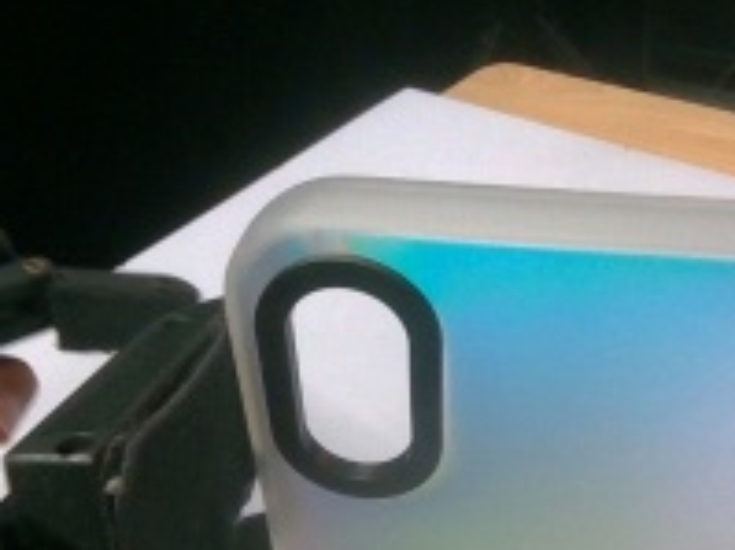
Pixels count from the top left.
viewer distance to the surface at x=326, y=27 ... 1369 mm
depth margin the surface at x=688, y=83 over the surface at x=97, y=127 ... 492 mm
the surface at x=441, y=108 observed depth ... 578 mm
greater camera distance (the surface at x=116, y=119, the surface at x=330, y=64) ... the surface at x=330, y=64
